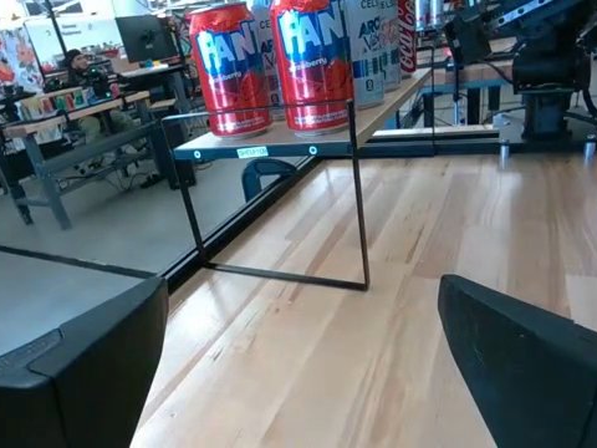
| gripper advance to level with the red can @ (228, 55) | 30.6 centimeters. |
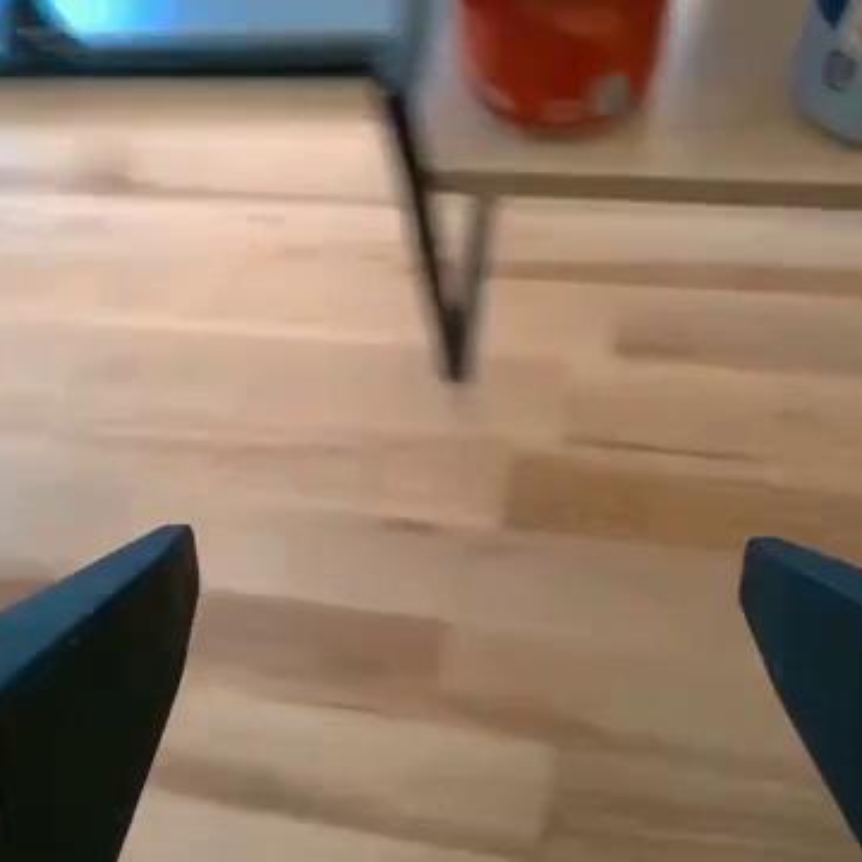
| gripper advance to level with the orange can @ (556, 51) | 14.7 centimeters. |
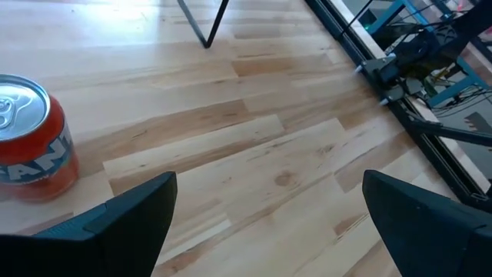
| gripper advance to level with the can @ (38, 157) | 6.9 centimeters. |
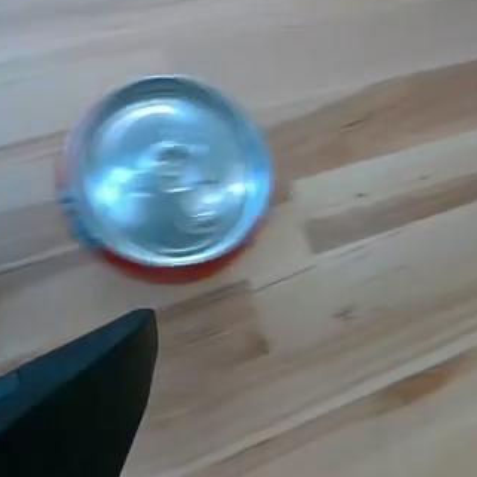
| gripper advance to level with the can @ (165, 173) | 3.9 centimeters. |
